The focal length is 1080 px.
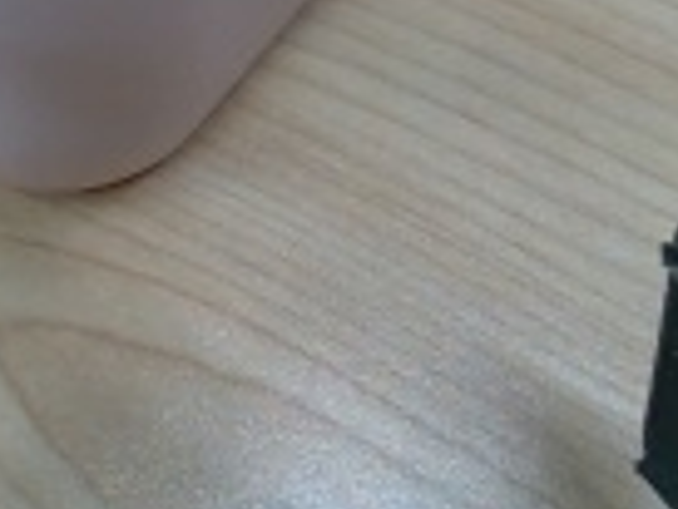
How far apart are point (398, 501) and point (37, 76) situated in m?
0.059

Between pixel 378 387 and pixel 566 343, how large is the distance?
0.022 metres

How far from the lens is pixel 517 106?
0.142 meters

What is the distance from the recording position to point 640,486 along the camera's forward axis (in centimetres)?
12.0

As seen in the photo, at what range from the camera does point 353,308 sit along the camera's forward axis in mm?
127

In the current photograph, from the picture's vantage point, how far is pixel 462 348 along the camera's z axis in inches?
4.95

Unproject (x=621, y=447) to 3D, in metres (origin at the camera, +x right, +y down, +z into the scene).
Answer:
(0.030, 0.021, 0.122)

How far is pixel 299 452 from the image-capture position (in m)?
0.118

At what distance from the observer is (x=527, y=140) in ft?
0.458

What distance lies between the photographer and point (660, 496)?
0.116m

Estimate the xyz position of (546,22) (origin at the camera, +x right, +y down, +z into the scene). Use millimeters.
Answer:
(27, -31, 149)

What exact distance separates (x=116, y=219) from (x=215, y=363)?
22mm

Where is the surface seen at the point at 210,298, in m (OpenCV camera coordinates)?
(-0.015, 0.005, 0.126)

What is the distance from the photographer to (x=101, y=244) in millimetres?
128

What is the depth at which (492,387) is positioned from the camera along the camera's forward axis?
4.87 inches

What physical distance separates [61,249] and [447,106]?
2.07 inches
